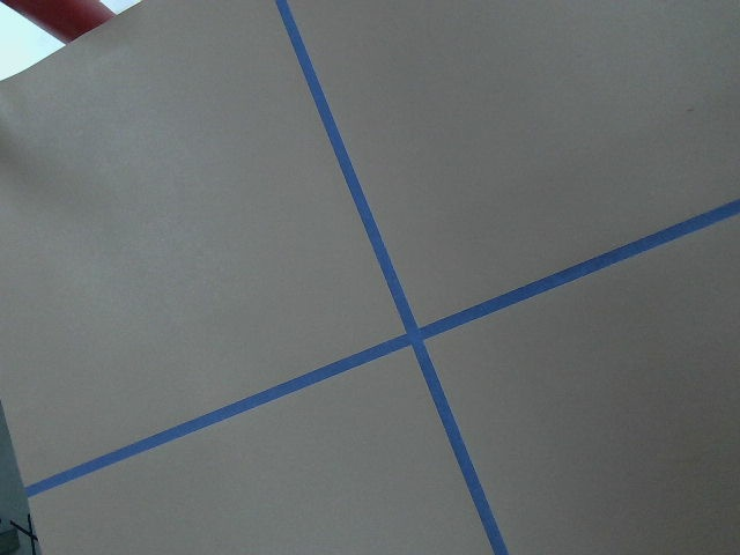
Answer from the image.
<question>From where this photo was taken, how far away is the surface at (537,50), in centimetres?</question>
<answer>43.3 cm.</answer>
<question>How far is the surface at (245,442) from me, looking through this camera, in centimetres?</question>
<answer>45.9 cm.</answer>
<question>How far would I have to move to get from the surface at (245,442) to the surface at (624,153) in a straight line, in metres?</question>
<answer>0.385 m.</answer>
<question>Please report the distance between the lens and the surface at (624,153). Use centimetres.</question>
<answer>41.1 cm.</answer>
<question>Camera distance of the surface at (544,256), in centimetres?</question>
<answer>41.8 cm.</answer>
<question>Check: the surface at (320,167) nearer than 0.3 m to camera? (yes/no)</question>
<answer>No.</answer>
